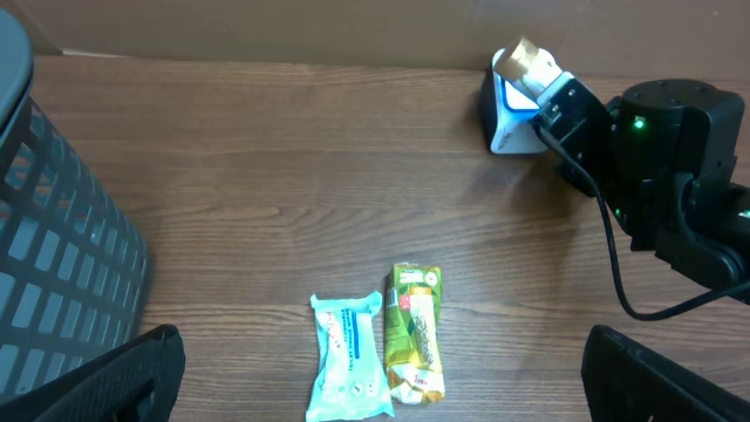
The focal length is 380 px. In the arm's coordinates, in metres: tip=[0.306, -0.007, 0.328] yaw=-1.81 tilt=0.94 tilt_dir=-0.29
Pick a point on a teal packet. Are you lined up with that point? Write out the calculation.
Teal packet: pixel (349, 397)
Where the gripper would land, going straight down: (349, 393)
Offset right in the picture ~ 0.000 m
Offset up in the picture ~ -0.004 m
Picture right, in the arm's axes = (cos(yaw), sin(yaw)) = (cos(-1.81), sin(-1.81)) = (-0.237, -0.972)
Picture up, in the arm's axes = (-sin(yaw), cos(yaw)) = (0.972, -0.237)
Move = offset right * picture right + offset up * picture up = 0.000 * (-0.237, -0.972) + (-0.004) * (0.972, -0.237) = (-0.004, 0.001) m
New position = tip + move = (0.306, -0.007) + (-0.004, 0.001) = (0.302, -0.006) m
Length of the move = sqrt((-0.004)**2 + 0.001**2) = 0.004 m
Lined up (within 0.02 m)? 0.004 < 0.02, so yes
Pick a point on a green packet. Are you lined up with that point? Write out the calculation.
Green packet: pixel (415, 281)
Where the gripper would land, going straight down: (349, 393)
Offset right in the picture ~ 0.064 m
Offset up in the picture ~ 0.106 m
Picture right, in the arm's axes = (cos(yaw), sin(yaw)) = (cos(-1.81), sin(-1.81)) = (-0.237, -0.972)
Picture up, in the arm's axes = (-sin(yaw), cos(yaw)) = (0.972, -0.237)
Move = offset right * picture right + offset up * picture up = 0.064 * (-0.237, -0.972) + 0.106 * (0.972, -0.237) = (0.088, -0.087) m
New position = tip + move = (0.306, -0.007) + (0.088, -0.087) = (0.394, -0.094) m
Length of the move = sqrt(0.088**2 + (-0.087)**2) = 0.124 m
Lined up (within 0.02 m)? 0.124 >= 0.02, so no
